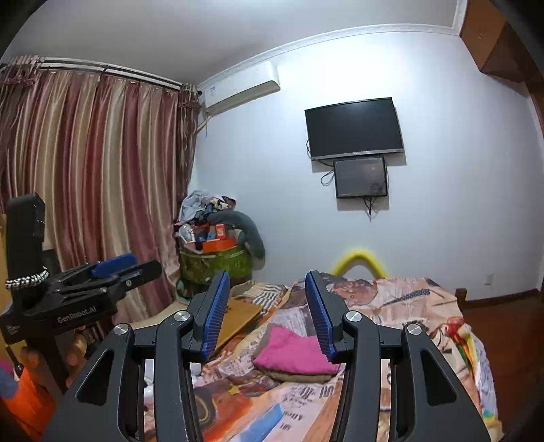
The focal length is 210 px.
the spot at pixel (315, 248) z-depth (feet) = 5.7
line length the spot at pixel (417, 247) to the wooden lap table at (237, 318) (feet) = 4.5
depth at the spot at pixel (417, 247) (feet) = 4.3
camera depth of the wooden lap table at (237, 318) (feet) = 2.9
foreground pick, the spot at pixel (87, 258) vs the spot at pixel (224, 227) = spot at pixel (87, 258)
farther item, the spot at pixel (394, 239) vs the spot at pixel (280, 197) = spot at pixel (280, 197)
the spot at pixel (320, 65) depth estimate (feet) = 4.7
